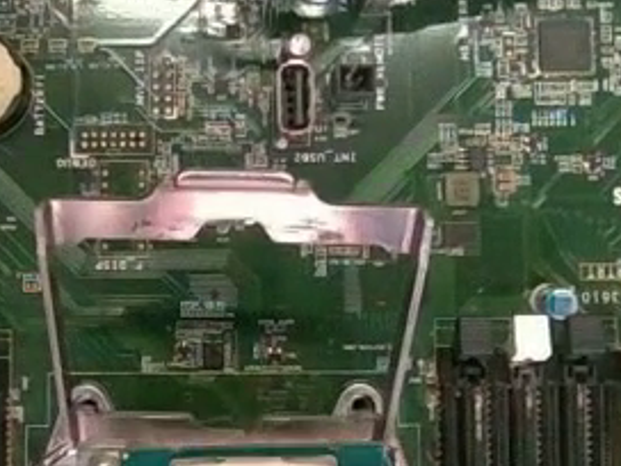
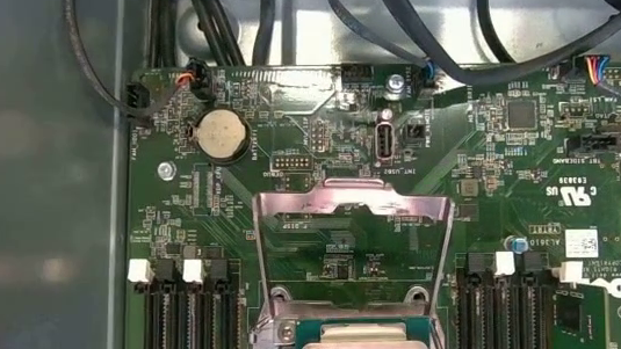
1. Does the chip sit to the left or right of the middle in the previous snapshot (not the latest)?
right
